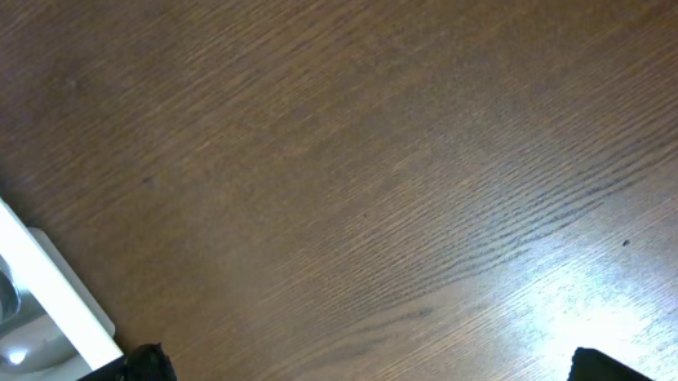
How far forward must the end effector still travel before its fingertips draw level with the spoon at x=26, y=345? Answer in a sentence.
Projected onto the approach axis, the distance from the fingertips to the spoon at x=26, y=345 comes to 12 cm.

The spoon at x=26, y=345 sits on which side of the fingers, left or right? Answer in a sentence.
The lateral correction needed for the spoon at x=26, y=345 is to the left.

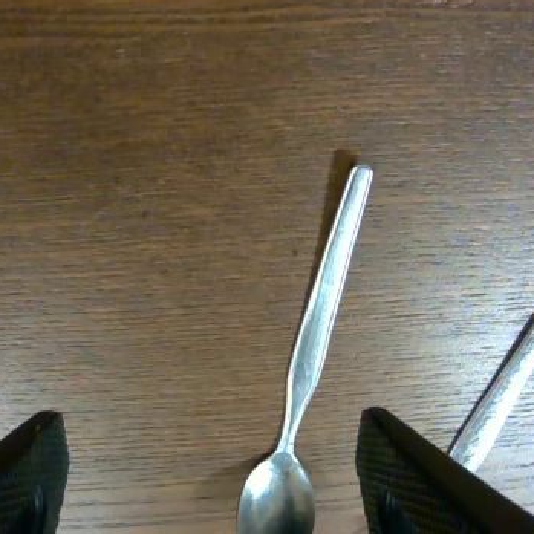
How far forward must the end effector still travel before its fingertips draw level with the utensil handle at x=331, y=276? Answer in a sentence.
Projected onto the approach axis, the distance from the fingertips to the utensil handle at x=331, y=276 comes to 6 cm.

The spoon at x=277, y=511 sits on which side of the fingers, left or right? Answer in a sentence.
The lateral correction needed for the spoon at x=277, y=511 is to the right.

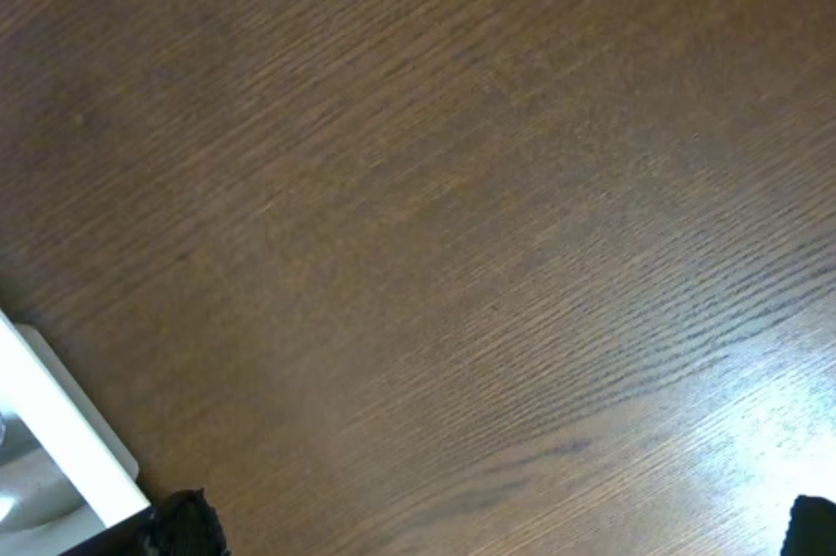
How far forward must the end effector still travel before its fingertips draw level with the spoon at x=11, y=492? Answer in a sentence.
Projected onto the approach axis, the distance from the fingertips to the spoon at x=11, y=492 comes to 12 cm.

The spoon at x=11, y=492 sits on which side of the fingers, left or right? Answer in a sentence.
The lateral correction needed for the spoon at x=11, y=492 is to the left.

